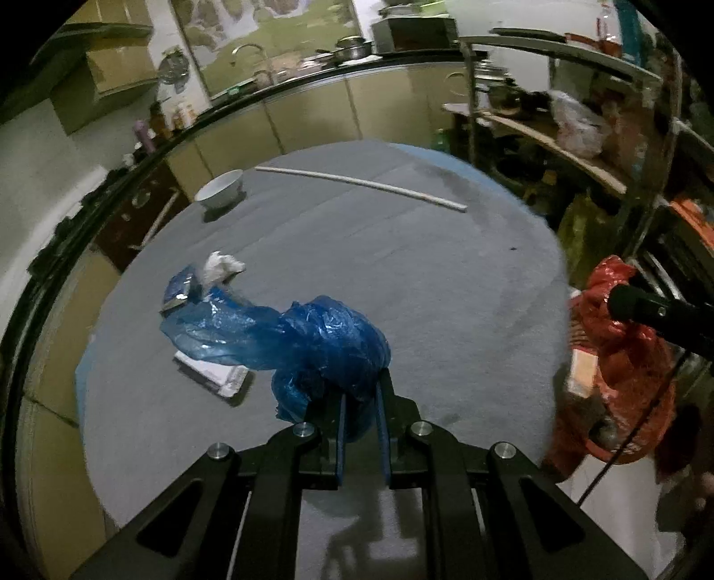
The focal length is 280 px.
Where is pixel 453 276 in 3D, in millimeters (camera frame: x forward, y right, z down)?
(291, 108, -33)

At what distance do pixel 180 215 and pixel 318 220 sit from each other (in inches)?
19.25

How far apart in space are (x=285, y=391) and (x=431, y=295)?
21.0 cm

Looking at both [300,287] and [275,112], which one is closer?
[300,287]

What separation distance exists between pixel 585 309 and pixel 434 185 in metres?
0.345

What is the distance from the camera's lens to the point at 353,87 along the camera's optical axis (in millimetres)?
1082

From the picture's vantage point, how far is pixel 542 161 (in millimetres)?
719

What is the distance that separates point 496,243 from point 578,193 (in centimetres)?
64.4

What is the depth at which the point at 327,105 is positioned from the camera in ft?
3.732

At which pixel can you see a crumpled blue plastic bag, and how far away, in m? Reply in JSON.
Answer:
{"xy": [308, 344], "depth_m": 0.096}

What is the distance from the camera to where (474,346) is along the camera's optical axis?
0.780ft

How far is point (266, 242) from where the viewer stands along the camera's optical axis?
0.408 meters

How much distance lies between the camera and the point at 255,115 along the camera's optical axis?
109.1 centimetres

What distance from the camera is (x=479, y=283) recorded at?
277mm

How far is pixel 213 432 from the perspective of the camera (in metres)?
0.239

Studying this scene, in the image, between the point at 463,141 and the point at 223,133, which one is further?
the point at 463,141

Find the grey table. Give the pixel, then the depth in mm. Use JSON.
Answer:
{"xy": [446, 286], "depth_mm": 285}

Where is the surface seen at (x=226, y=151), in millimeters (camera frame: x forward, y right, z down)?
(1195, -709, -845)

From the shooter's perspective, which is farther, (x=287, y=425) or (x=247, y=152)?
(x=247, y=152)
